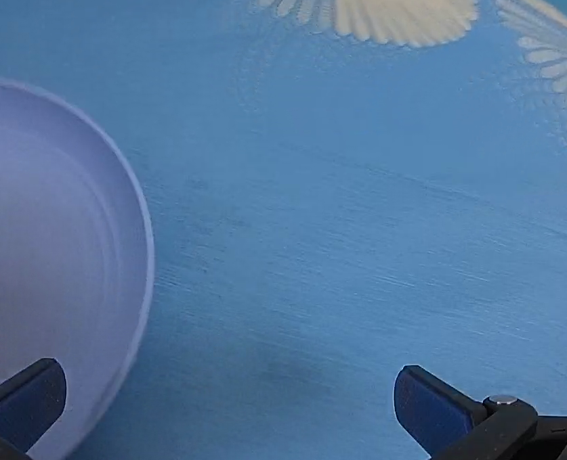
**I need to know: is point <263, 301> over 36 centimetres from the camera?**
no

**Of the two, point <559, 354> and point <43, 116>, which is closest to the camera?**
Going with point <43, 116>.

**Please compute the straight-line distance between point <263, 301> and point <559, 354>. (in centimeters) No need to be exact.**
I get 16 centimetres.

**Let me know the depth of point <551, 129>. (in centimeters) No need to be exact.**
About 34 centimetres from the camera.

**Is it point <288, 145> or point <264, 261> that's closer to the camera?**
Point <264, 261> sits closer.

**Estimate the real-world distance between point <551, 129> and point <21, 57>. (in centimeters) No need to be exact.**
36 centimetres

